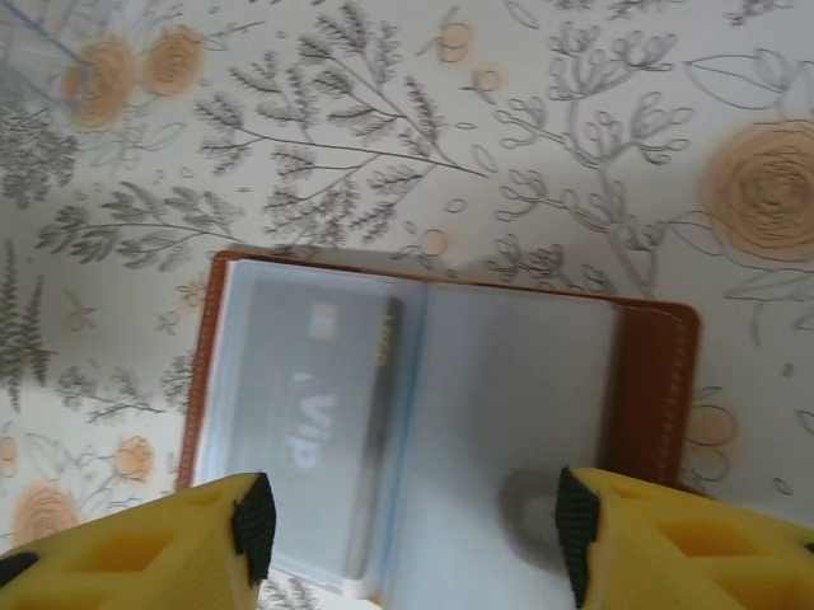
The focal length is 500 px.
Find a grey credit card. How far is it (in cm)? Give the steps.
Position in the image: (314, 384)
Edge pixels: (292, 555), (327, 287)
Span in the image = sqrt((327 - 292)^2 + (555 - 287)^2) = 270 px
Real span: about 8.4 cm
Depth = focal length * real span / span in the image = 500 * 8.4 / 270 = 15.6 cm
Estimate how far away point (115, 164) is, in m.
0.209
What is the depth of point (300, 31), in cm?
18.3
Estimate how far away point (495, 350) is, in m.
0.125
